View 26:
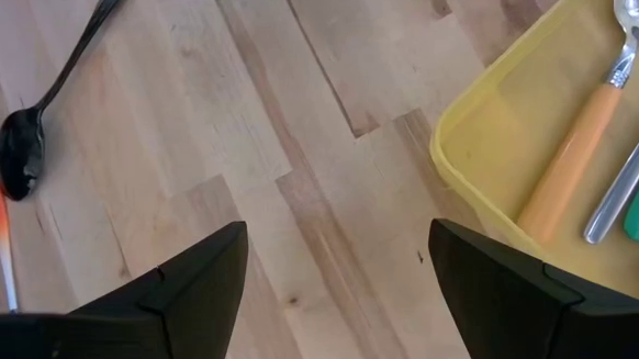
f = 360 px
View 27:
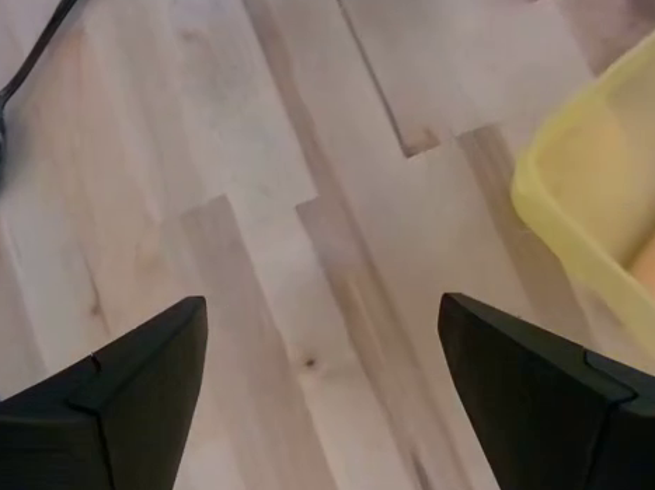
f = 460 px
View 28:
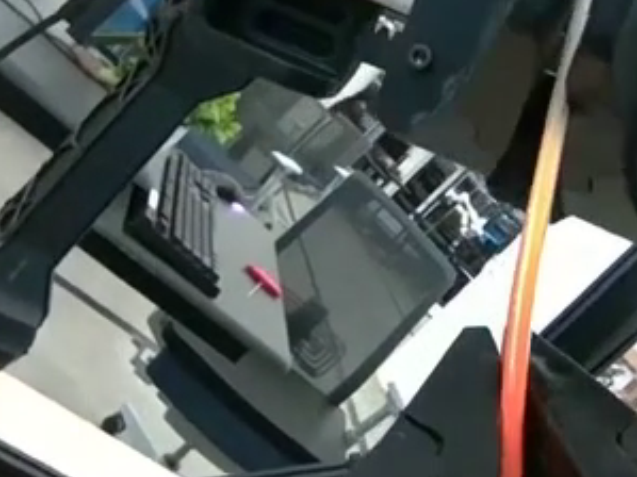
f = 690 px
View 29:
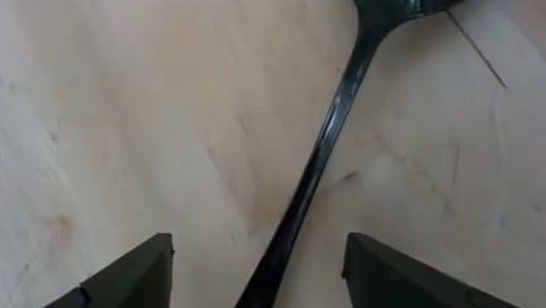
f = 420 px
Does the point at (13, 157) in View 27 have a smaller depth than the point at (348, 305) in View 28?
yep
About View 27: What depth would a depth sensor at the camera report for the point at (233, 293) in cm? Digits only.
22.9
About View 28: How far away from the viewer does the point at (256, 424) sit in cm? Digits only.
166.9
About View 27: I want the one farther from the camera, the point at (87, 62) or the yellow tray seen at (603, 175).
point at (87, 62)
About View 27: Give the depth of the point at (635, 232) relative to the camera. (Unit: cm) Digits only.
20.5
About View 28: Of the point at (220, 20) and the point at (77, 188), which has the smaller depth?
point at (220, 20)
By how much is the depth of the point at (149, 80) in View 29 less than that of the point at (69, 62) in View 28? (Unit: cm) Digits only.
93.8
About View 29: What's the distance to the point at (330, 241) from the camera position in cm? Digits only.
11.6
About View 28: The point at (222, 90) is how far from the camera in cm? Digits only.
47.0
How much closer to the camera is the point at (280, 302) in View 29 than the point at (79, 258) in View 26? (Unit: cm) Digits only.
13.3
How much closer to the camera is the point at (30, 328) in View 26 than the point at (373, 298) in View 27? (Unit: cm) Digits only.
18.4
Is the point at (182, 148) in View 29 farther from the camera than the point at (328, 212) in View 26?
nope
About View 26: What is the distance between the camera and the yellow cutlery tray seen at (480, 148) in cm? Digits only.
21.2
